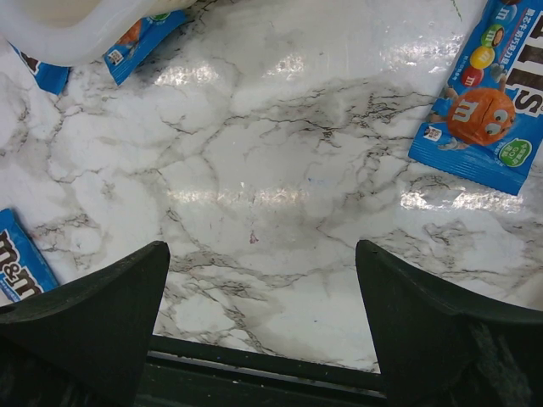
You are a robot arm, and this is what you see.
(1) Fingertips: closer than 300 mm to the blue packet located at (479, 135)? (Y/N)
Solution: Y
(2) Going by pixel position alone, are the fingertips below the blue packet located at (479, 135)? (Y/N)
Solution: Y
